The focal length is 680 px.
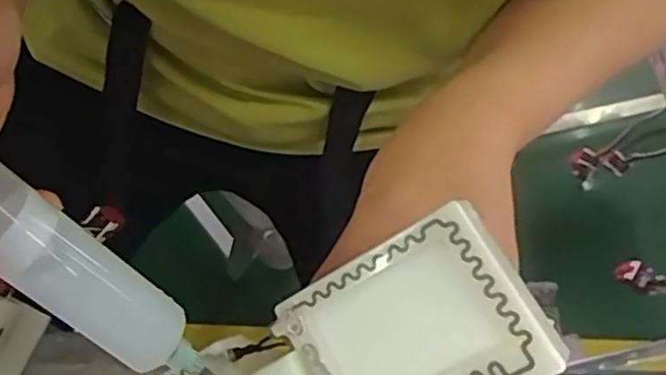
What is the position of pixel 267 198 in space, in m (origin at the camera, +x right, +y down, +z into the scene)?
(-0.056, 0.009, 0.565)

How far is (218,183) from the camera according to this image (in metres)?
0.54

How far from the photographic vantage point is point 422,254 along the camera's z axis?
0.22 m

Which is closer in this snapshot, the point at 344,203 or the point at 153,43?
the point at 153,43

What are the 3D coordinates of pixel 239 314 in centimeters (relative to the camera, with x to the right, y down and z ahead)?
(-15.1, 20.0, 107.3)

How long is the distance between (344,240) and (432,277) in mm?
63

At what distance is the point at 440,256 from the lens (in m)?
0.22

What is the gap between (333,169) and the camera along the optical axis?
45.0 centimetres

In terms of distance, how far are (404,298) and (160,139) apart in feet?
1.04

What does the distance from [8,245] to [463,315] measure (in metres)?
0.13

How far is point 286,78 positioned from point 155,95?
82 mm

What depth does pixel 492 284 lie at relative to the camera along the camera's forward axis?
0.689 feet

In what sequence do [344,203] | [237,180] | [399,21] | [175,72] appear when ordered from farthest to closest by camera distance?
[237,180]
[344,203]
[175,72]
[399,21]

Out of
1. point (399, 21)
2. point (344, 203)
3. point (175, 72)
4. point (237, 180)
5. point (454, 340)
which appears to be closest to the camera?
point (454, 340)

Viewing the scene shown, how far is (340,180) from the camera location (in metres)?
0.46

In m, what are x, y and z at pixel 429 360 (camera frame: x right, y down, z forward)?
(0.027, 0.052, 0.217)

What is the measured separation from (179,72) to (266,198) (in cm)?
18.2

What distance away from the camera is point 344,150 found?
0.45 meters

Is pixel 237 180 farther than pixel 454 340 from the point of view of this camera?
Yes

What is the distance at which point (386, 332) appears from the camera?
0.726 feet

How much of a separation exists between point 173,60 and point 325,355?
235mm

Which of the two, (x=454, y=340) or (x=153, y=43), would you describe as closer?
(x=454, y=340)

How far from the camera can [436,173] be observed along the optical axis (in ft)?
0.90
